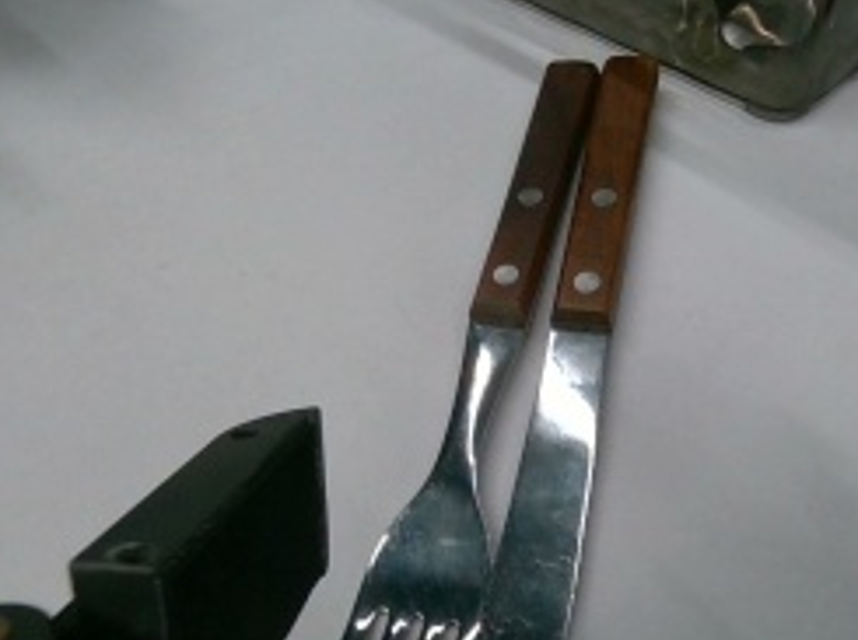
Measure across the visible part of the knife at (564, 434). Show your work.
Physical size ≈ 1.4 cm
Edges: (529, 427), (598, 441)
Size in pixels = sqrt((598 - 529)^2 + (441 - 427)^2) = 70 px
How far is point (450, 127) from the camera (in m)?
0.220
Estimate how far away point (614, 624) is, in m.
0.131
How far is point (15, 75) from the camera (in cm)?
26.0
